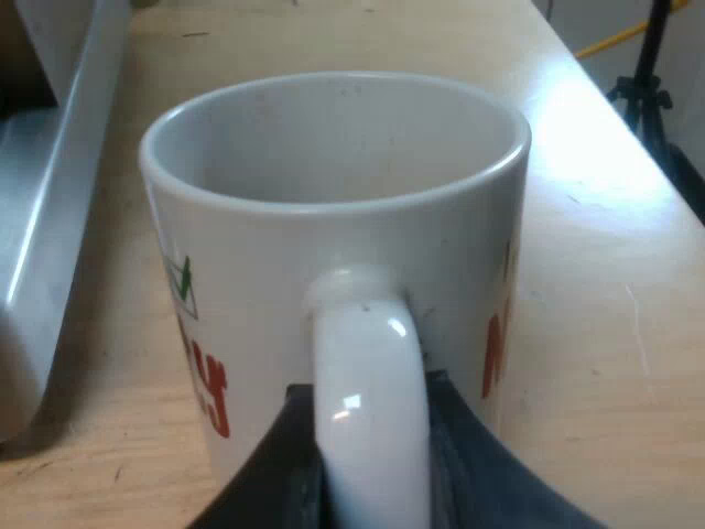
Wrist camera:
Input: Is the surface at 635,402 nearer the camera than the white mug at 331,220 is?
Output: No
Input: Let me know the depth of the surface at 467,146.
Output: 17.4 cm
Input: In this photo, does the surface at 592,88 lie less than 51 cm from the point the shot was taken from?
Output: Yes
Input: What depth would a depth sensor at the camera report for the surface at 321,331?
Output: 10.5 cm
